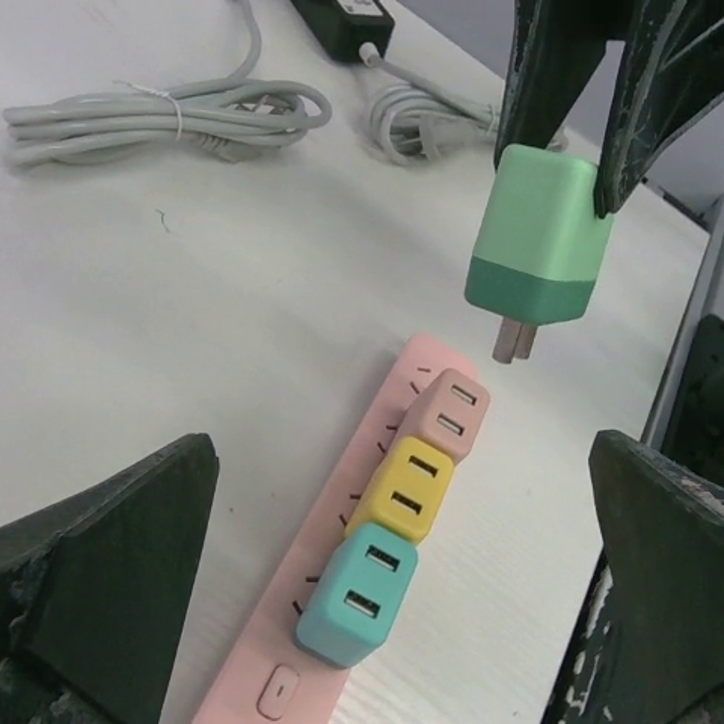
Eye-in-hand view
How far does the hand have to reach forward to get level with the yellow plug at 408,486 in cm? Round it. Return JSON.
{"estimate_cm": 4}
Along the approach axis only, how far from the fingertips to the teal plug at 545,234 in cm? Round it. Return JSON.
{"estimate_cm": 5}
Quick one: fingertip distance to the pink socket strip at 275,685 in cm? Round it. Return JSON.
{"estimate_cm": 14}
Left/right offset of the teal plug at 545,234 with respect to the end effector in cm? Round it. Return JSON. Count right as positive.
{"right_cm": 4}
